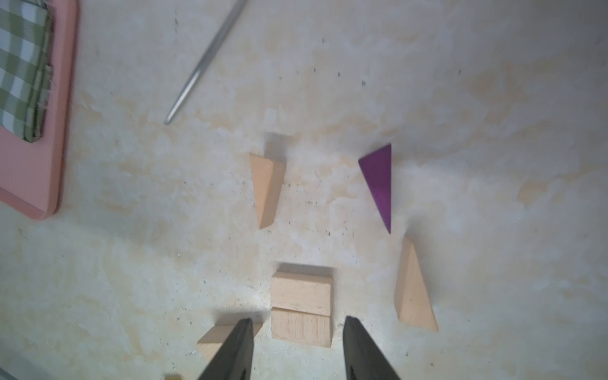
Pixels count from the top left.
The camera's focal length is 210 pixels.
How far must the end effector move forward until its tips are level with the purple wedge at (379,184)? Measure in cm. Reply in plain English.
=> Something like 8.4cm.
Is the gripper pointing at the purple wedge at (379,184) tightly enough, meaning within 3cm?
=> No.
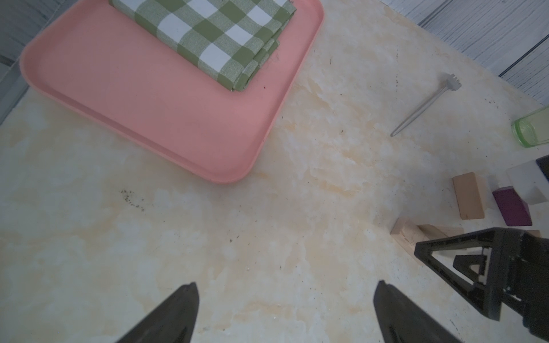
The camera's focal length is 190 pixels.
How far must the end effector move forward until its tips are level with the pale rectangle? Measure in cm. Reply in plain English.
=> Something like 17.8cm.
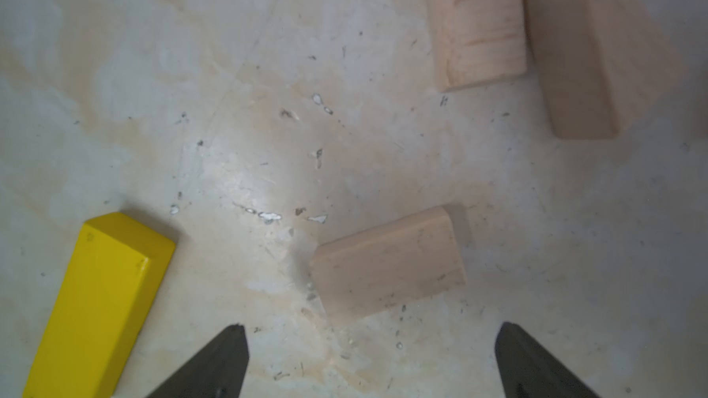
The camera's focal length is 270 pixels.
How far must the end effector move forward until its tips are level with the lone rectangle at (388,264)? Measure in cm. Reply in plain English.
=> Something like 1.6cm.
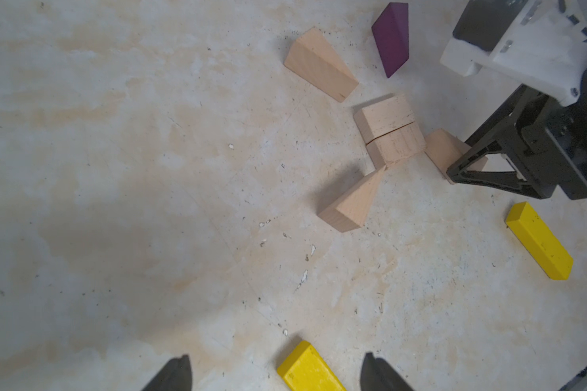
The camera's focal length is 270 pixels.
How far must the end effector move forward until its tips are level with the purple wedge? Measure in cm. Reply in plain English.
=> Something like 24.3cm.
